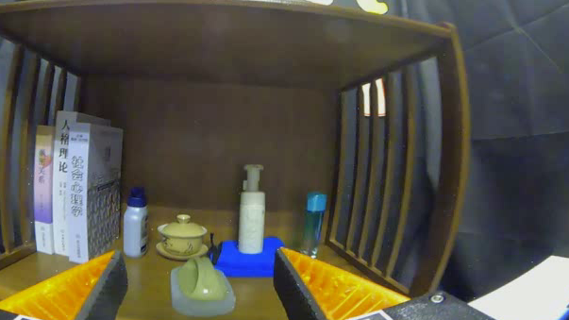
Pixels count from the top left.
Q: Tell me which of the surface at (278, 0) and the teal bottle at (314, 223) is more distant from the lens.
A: the teal bottle at (314, 223)
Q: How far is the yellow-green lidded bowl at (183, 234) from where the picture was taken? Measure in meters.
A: about 0.454 m
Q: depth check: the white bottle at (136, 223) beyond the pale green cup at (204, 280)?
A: yes
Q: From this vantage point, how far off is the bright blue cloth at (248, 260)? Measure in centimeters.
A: about 47.2 cm
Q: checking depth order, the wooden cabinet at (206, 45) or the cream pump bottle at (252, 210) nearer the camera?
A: the wooden cabinet
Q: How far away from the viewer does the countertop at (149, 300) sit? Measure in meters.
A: about 0.323 m
